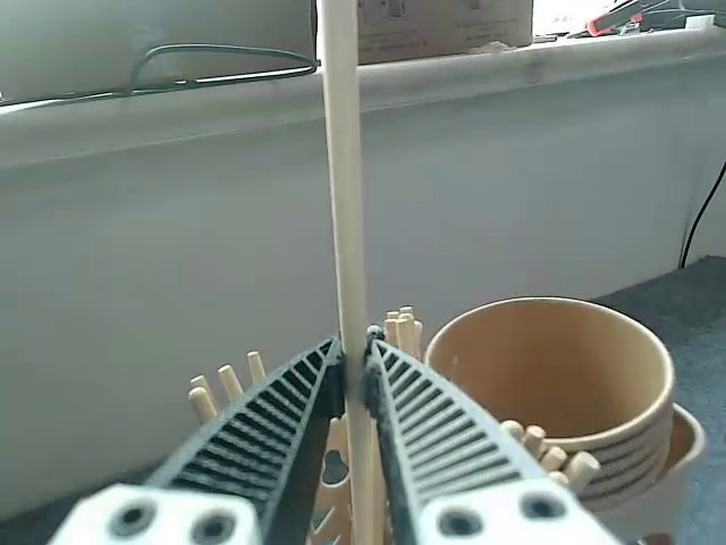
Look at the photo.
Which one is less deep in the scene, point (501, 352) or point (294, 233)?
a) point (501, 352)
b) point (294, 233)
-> a) point (501, 352)
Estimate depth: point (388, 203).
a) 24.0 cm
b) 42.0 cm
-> b) 42.0 cm
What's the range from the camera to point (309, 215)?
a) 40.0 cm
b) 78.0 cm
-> a) 40.0 cm
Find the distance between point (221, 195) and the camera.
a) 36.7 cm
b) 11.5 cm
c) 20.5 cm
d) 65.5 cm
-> a) 36.7 cm
